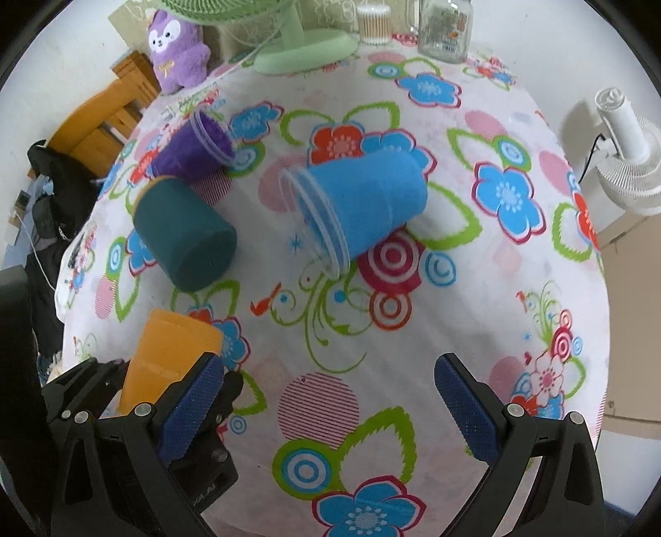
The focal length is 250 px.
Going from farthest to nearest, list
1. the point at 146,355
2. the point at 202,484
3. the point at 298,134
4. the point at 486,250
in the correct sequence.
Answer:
the point at 298,134 → the point at 486,250 → the point at 146,355 → the point at 202,484

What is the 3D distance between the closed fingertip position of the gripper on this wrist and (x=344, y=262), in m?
0.049

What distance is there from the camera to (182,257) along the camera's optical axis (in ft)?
0.512

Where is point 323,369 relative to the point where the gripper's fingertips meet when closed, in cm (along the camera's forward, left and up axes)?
(4.1, 0.5, -2.4)

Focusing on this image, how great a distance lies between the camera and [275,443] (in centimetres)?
16.1

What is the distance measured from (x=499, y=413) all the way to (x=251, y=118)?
13.67 inches

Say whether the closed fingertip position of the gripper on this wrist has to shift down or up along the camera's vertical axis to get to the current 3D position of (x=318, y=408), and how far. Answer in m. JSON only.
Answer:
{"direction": "down", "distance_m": 0.052}

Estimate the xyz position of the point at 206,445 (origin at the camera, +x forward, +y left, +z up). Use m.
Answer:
(0.086, 0.054, -0.072)

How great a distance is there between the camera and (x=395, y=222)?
0.154 meters

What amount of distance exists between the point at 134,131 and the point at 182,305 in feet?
1.440

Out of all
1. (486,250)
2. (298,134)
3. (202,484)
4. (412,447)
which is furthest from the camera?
(298,134)

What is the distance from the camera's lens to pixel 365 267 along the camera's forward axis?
0.604 feet

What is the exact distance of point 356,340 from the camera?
172 mm

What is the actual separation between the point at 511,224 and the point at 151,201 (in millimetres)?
309

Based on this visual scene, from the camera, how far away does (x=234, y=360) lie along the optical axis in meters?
0.183

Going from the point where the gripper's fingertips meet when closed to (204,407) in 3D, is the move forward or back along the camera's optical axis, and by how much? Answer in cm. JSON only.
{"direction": "back", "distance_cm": 4.3}

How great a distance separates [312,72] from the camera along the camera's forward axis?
26.9 centimetres

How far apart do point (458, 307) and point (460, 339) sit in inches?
0.89

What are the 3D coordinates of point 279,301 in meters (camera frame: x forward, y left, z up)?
(0.188, 0.036, -0.014)

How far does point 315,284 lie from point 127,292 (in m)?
0.220

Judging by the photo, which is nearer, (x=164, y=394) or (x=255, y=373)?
(x=164, y=394)

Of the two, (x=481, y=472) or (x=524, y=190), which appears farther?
(x=524, y=190)

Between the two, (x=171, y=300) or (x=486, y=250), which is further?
(x=171, y=300)

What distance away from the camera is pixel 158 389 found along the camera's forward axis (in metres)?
0.108

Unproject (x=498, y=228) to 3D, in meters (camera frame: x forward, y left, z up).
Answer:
(0.173, -0.141, 0.045)

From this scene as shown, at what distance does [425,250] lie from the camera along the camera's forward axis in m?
0.179

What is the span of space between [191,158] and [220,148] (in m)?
0.032
